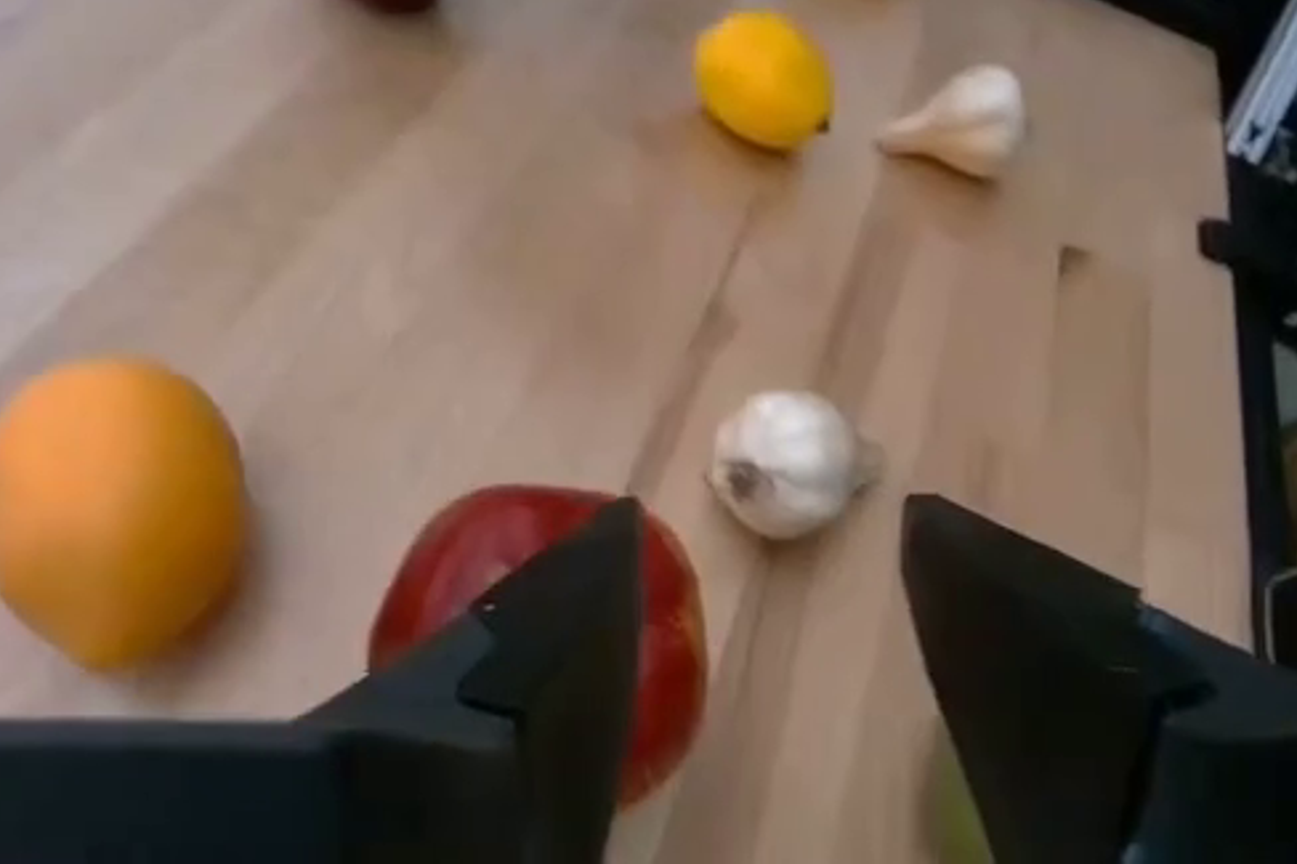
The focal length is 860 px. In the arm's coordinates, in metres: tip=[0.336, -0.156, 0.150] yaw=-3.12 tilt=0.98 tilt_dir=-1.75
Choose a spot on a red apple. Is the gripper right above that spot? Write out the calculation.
Red apple: at (500, 522)
Going straight down, the gripper lands at: (558, 778)
Gap right in the image ≈ -0.029 m
Gap up in the image ≈ 0.037 m
Image right, in the arm's axes = (cos(yaw), sin(yaw)) = (cos(-3.12), sin(-3.12)) = (-1.000, -0.022)
Image up, in the arm's axes = (-sin(yaw), cos(yaw)) = (0.022, -1.000)
Move = gap right × image right + gap up × image up = -0.029 × (-1.000, -0.022) + 0.037 × (0.022, -1.000) = (0.030, -0.036) m
Goal = tip + move = (0.336, -0.156) + (0.030, -0.036) = (0.366, -0.192) m
Length of the move = √(0.030² + (-0.036)²) = 0.047 m
Lined up (within 0.02 m)? 0.047 ≥ 0.02, so no
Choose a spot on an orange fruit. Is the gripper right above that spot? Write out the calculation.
Orange fruit: at (110, 474)
Going straight down, the gripper lands at: (558, 778)
Gap right in the image ≈ -0.116 m
Gap up in the image ≈ 0.050 m
Image right, in the arm's axes = (cos(yaw), sin(yaw)) = (cos(-3.12), sin(-3.12)) = (-1.000, -0.022)
Image up, in the arm's axes = (-sin(yaw), cos(yaw)) = (0.022, -1.000)
Move = gap right × image right + gap up × image up = -0.116 × (-1.000, -0.022) + 0.050 × (0.022, -1.000) = (0.117, -0.047) m
Goal = tip + move = (0.336, -0.156) + (0.117, -0.047) = (0.453, -0.203) m
Length of the move = √(0.117² + (-0.047)²) = 0.126 m
Lined up (within 0.02 m)? 0.126 ≥ 0.02, so no
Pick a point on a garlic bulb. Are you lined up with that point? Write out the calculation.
Garlic bulb: at (796, 463)
Going straight down, the gripper lands at: (558, 778)
Gap right in the image ≈ 0.055 m
Gap up in the image ≈ 0.082 m
Image right, in the arm's axes = (cos(yaw), sin(yaw)) = (cos(-3.12), sin(-3.12)) = (-1.000, -0.022)
Image up, in the arm's axes = (-sin(yaw), cos(yaw)) = (0.022, -1.000)
Move = gap right × image right + gap up × image up = 0.055 × (-1.000, -0.022) + 0.082 × (0.022, -1.000) = (-0.053, -0.083) m
Goal = tip + move = (0.336, -0.156) + (-0.053, -0.083) = (0.283, -0.239) m
Length of the move = √((-0.053)² + (-0.083)²) = 0.098 m
Lined up (within 0.02 m)? 0.098 ≥ 0.02, so no
